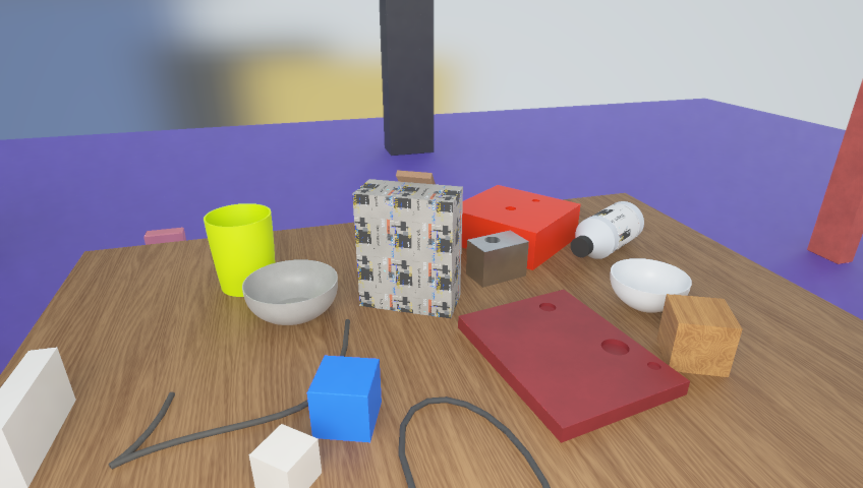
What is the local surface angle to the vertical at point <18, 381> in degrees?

90

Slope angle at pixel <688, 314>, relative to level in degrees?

0

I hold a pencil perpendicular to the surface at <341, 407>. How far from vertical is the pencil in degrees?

90

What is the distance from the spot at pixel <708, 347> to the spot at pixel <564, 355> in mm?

145

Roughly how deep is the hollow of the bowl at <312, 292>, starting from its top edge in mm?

43

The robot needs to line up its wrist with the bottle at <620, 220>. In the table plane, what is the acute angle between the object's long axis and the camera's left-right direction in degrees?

46

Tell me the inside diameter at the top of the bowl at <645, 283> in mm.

92

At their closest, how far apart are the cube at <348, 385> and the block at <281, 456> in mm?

27

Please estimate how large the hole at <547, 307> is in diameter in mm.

20

